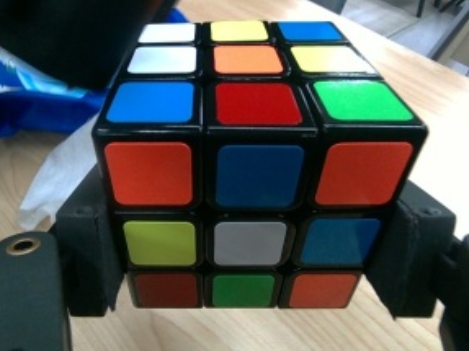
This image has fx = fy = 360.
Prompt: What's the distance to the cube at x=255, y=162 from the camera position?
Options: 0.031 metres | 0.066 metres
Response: 0.066 metres

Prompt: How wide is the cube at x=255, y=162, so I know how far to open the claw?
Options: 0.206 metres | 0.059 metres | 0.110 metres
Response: 0.059 metres

